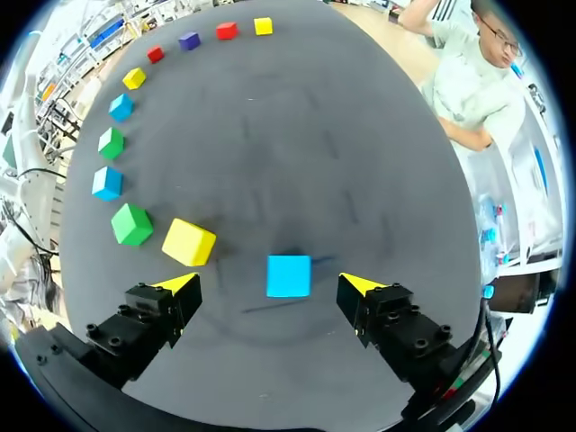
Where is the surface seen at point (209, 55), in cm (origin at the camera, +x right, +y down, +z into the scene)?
(-11.5, -26.7, 23.3)

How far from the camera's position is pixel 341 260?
0.16m

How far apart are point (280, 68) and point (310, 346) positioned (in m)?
0.33

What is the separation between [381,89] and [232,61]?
8.91 inches

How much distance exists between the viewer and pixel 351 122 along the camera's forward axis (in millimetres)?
188

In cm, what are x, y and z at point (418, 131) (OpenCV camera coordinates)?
(19.0, -10.4, 18.6)

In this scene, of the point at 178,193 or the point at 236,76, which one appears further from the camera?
the point at 236,76

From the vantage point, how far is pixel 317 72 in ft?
0.69

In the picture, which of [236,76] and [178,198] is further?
[236,76]

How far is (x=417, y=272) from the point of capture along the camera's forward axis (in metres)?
0.15

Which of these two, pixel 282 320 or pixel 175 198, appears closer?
pixel 282 320

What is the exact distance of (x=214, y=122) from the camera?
19.3 cm

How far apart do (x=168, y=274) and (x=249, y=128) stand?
0.17 meters

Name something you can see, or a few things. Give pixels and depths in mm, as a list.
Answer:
- yellow cube (190, 241): 133 mm
- green cube (131, 224): 138 mm

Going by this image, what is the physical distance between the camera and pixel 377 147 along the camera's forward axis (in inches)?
7.11

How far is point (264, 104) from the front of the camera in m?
0.20

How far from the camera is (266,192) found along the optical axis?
17.2 cm

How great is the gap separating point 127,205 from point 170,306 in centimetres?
13.3
